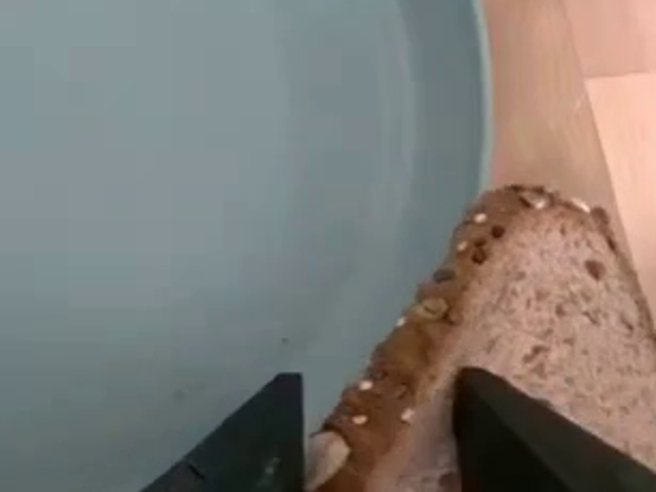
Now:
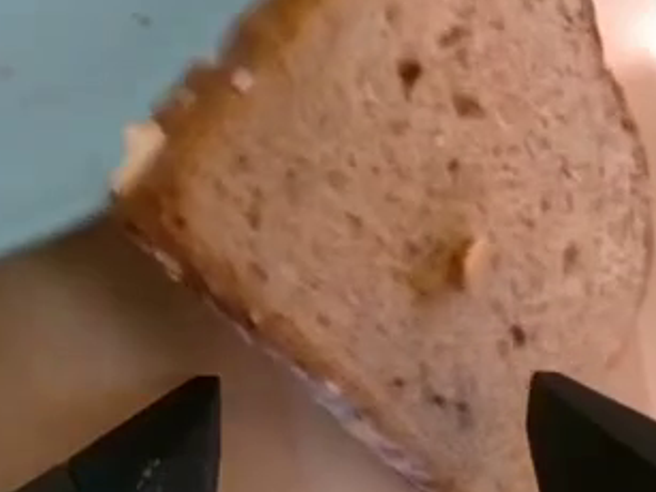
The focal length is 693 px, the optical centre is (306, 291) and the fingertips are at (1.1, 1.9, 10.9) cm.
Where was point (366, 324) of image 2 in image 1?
out of view
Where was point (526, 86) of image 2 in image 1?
[593, 386]
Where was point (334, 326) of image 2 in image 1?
out of view
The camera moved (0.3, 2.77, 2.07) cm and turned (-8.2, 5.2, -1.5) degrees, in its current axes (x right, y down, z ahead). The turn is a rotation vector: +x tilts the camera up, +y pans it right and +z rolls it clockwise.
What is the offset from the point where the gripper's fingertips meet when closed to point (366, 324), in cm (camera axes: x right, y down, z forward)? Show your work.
Same point in image 1: out of view, so can't triangulate
Depth ~ 9.9 cm
Right of the camera = (x - centre x) * depth / focal length = (366 - 306) * 9.9 / 693 = 0.9 cm
Down from the camera = (y - centre y) * depth / focal length = (324 - 291) * 9.9 / 693 = 0.5 cm
From the fingertips = (right, down, depth) - fingertips = (0.9, 0.5, 9.9) - (1.1, 1.9, 10.9) = (-0.2, -1.4, -1.0) cm
Between the fingers? maybe
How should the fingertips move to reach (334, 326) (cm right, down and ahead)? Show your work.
Same point in image 1: out of view, so can't triangulate
Depth ~ 9.6 cm
Right of the camera = (x - centre x) * depth / focal length = (334 - 306) * 9.6 / 693 = 0.4 cm
Down from the camera = (y - centre y) * depth / focal length = (326 - 291) * 9.6 / 693 = 0.5 cm
From the fingertips = (right, down, depth) - fingertips = (0.4, 0.5, 9.6) - (1.1, 1.9, 10.9) = (-0.7, -1.4, -1.3) cm
Between the fingers? maybe
